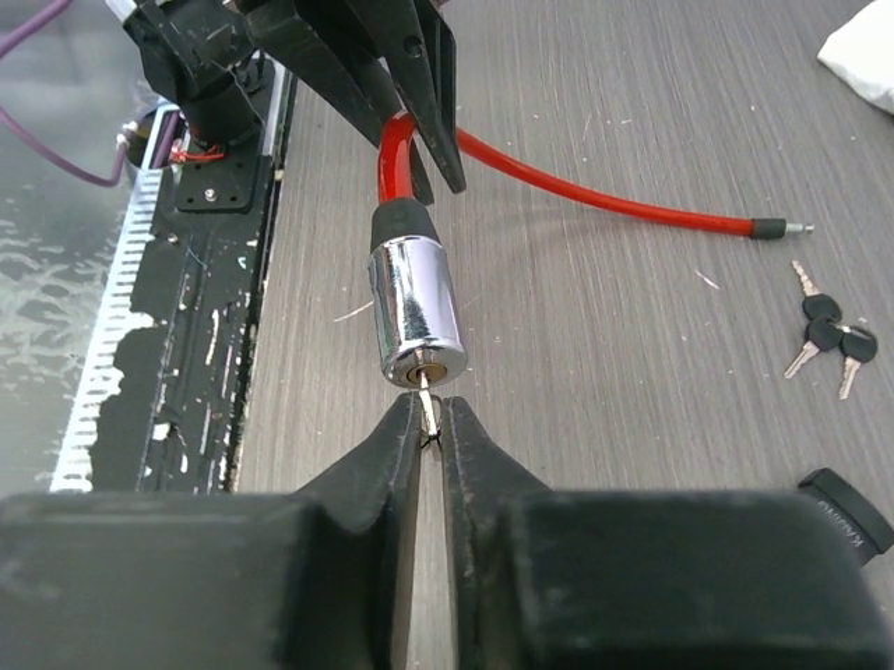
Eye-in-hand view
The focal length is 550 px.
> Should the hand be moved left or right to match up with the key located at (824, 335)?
right
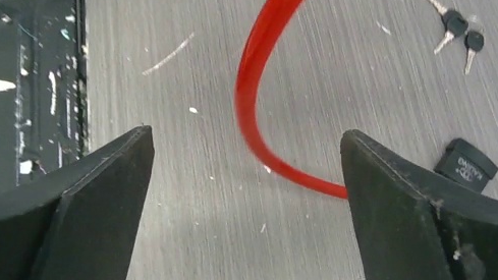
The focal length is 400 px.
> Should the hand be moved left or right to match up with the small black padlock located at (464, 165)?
right
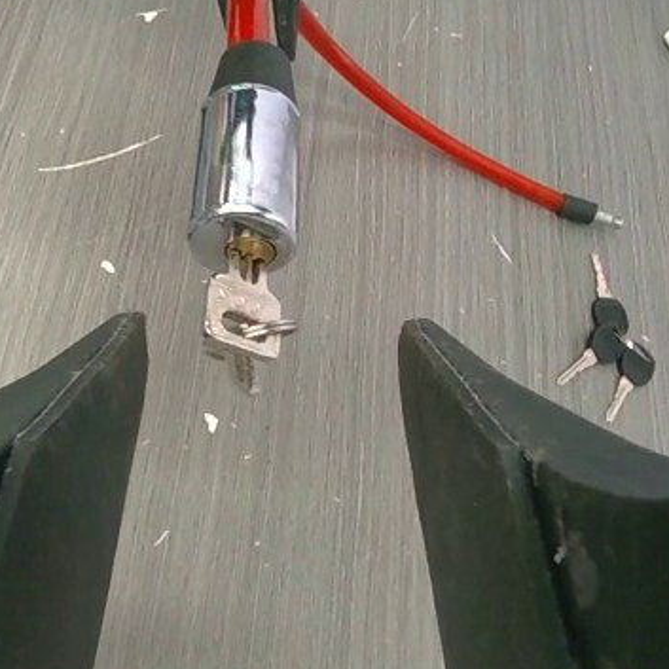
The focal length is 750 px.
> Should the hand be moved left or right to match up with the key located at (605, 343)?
right
